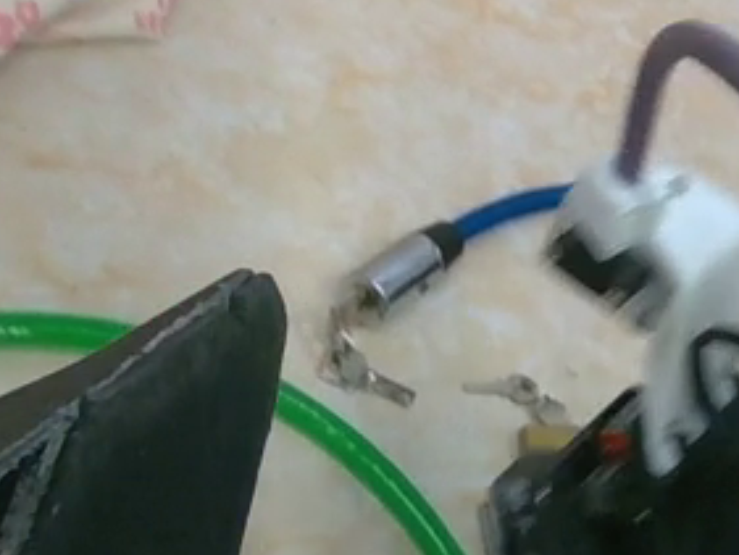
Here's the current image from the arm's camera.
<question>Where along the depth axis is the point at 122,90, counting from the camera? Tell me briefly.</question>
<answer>The distance from the camera to the point at 122,90 is 519 millimeters.</answer>
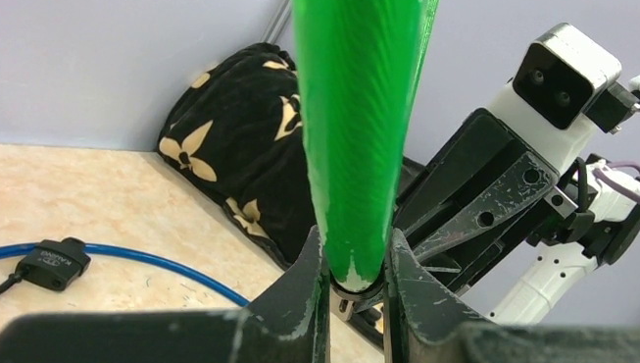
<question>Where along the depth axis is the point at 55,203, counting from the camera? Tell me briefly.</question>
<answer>The distance from the camera to the point at 55,203 is 635 millimeters.</answer>
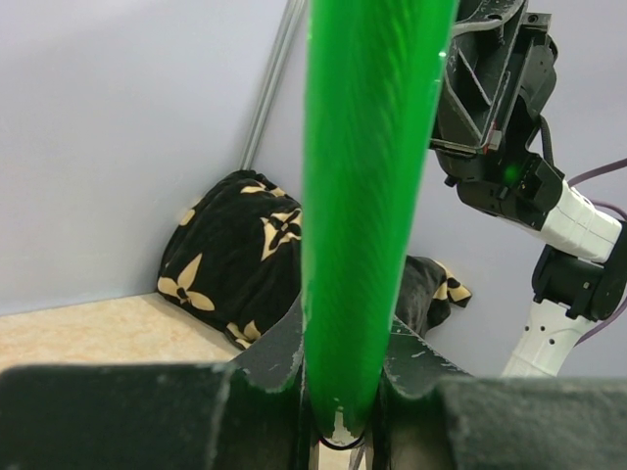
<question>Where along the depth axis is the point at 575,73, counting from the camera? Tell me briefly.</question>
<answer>The distance from the camera to the point at 575,73 is 760 millimeters.</answer>
